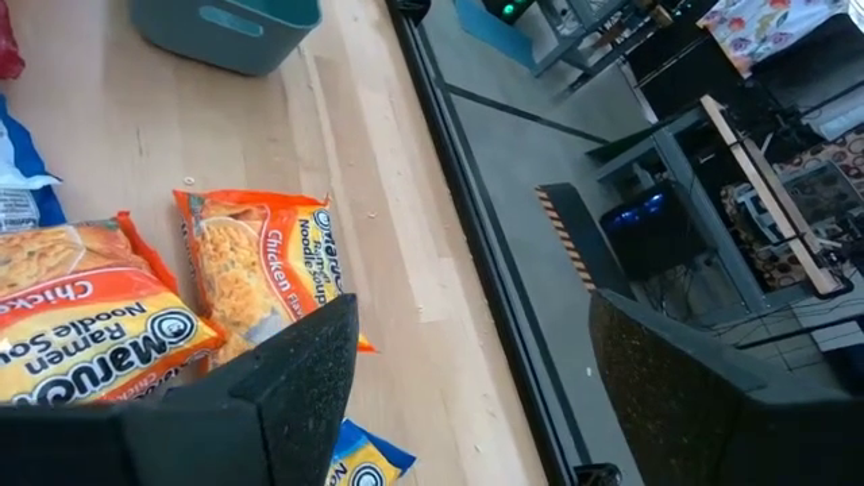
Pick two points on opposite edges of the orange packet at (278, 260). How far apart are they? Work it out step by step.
Physical size ~ 9.6 cm
Edges: (194, 278), (336, 249)
Apparent size = sqrt((336 - 194)**2 + (278 - 249)**2) = 145 px
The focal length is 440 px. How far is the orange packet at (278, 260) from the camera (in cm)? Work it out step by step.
Depth = focal length * physical size / apparent size = 440 * 9.6 / 145 = 29.1 cm
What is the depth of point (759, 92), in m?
3.174
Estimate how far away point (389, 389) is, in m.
0.350
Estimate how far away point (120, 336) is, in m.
0.206
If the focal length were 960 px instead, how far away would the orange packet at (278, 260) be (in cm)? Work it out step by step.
Depth = focal length * physical size / apparent size = 960 * 9.6 / 145 = 63.6 cm
